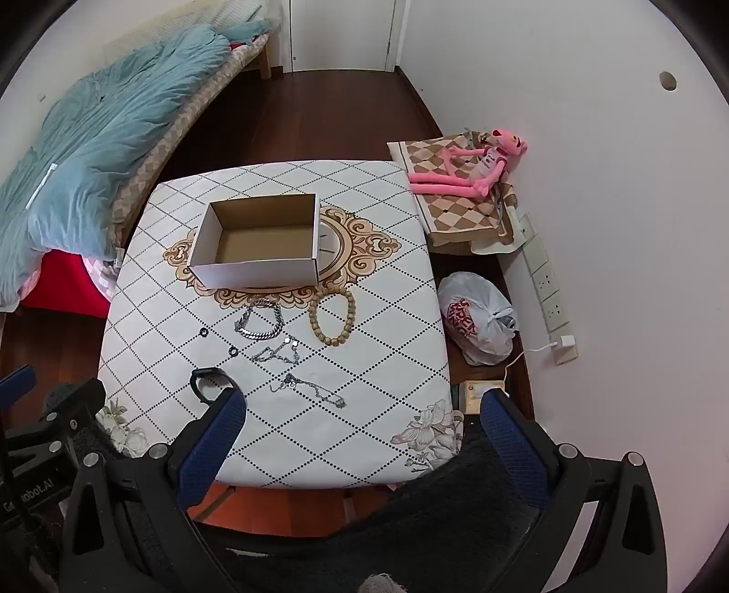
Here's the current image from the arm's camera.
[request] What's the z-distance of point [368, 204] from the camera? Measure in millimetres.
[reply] Maybe 481 millimetres.
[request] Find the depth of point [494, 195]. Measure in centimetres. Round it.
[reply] About 81 centimetres from the camera.
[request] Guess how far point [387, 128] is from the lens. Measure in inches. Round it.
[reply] Approximately 53 inches.
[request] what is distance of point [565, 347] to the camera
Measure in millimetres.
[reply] Estimated at 549 millimetres.
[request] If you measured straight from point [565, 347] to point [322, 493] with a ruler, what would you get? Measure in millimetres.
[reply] About 741 millimetres.
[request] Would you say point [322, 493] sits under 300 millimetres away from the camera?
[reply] no
